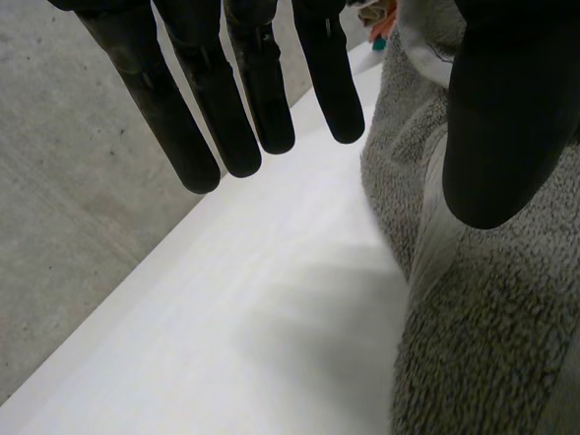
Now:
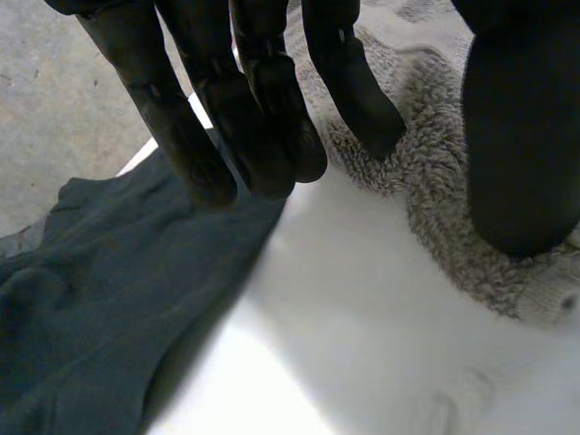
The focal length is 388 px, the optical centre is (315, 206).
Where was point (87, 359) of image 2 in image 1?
out of view
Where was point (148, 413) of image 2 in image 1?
out of view
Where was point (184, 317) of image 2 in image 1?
out of view
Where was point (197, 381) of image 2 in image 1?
out of view
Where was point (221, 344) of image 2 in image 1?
out of view
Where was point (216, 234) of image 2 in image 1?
out of view
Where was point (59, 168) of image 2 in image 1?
out of view
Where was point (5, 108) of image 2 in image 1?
out of view
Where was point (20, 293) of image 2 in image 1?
out of view
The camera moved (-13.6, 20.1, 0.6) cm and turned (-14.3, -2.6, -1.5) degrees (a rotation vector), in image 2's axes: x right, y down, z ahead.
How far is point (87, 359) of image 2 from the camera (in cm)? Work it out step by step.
Match in image 1: out of view, so can't triangulate
Depth ≈ 14.8 cm
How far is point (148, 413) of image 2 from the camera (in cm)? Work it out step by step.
Match in image 1: out of view, so can't triangulate
Depth ≈ 13.9 cm
